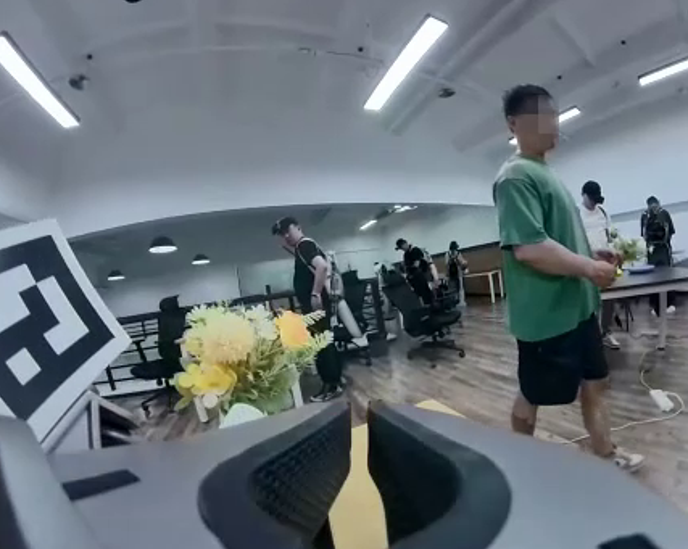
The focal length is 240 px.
The image puts the point at <294, 203> at a depth of 3.29 meters.
A string stretched from the point at <281, 324> to the point at <464, 105> would measure 4.51 meters.
Between the point at <236, 363> and the point at <294, 108>, the distance is 3.97 meters.
Looking at the point at <281, 324> and the point at <335, 90>, what sits nearer the lens is the point at <281, 324>.
With the point at <236, 363> set to zero depth, the point at <569, 160> sits at 3.12 meters.
